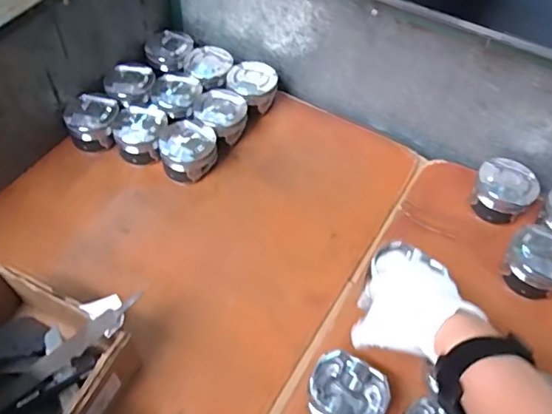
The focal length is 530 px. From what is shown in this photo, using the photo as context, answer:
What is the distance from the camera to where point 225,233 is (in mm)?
734

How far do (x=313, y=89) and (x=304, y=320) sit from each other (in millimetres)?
425

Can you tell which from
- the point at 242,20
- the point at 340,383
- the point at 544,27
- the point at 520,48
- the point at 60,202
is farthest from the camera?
the point at 544,27

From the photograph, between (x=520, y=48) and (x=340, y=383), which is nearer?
(x=340, y=383)

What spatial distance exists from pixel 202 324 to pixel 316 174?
0.293m

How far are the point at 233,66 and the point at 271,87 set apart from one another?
0.075 m

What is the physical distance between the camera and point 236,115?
828 millimetres

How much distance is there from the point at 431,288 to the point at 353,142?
0.389 m

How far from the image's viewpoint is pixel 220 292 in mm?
687

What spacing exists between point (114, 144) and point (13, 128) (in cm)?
14.9

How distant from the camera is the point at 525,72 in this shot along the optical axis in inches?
27.50

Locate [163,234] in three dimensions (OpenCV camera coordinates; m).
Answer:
(-0.159, 0.039, 0.741)

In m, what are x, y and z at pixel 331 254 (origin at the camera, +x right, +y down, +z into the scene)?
(0.076, 0.065, 0.723)

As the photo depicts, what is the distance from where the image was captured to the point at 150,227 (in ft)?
2.459

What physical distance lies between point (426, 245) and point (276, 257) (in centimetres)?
21.7

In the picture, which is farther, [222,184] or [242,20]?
[242,20]

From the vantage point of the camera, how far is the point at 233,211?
75.6 cm

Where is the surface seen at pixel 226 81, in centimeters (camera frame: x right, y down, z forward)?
(-8.3, -21.0, 88.2)

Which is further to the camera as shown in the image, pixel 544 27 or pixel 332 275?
pixel 544 27

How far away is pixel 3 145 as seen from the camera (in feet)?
2.485

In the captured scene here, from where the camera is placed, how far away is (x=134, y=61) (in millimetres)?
896

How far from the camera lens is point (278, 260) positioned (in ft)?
2.352

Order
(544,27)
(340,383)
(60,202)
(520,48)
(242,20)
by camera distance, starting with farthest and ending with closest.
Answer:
(544,27) > (242,20) > (60,202) > (520,48) > (340,383)
